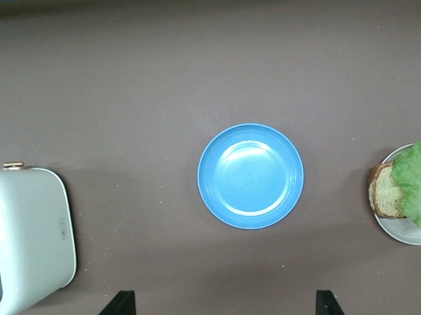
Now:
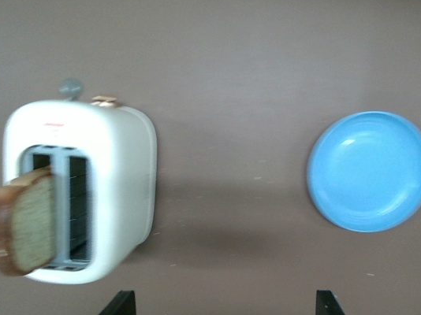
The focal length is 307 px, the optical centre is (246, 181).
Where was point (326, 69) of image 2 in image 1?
[195, 100]
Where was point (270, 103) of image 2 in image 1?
[156, 138]
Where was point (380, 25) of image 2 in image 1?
[229, 57]
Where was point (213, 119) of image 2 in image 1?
[112, 161]
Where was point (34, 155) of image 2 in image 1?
out of view
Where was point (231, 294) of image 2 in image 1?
[164, 311]
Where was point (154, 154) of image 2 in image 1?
[67, 202]
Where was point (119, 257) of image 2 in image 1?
[33, 292]
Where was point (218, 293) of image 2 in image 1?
[152, 312]
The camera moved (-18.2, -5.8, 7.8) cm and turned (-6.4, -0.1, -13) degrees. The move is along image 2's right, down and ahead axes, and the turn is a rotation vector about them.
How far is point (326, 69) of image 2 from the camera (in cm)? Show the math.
Match in image 1: (195, 100)
Lens distortion: small
Corrected for the turn = (195, 100) rotated by (6.4, 0.1, 13) degrees = (218, 52)
Disparity in x = 218 - 326 = -108 px
Pixels from centre = 218 - 246 = -28 px
Depth = (focal length * move right - pixels from centre * move ahead) / disparity = (307 * (-18.2) - (-28) * 7.8) / (-108) = (-5587.4 - (-218.4)) / (-108) = -5369 / (-108) = 49.7 cm
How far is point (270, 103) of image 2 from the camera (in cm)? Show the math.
Match in image 1: (156, 138)
Lens distortion: small
Corrected for the turn = (156, 138) rotated by (6.4, 0.1, 13) degrees = (170, 83)
Disparity in x = 170 - 270 = -100 px
Pixels from centre = 170 - 246 = -76 px
Depth = (focal length * move right - pixels from centre * move ahead) / disparity = (307 * (-18.2) - (-76) * 7.8) / (-100) = (-5587.4 - (-592.8)) / (-100) = -4994.6 / (-100) = 49.9 cm
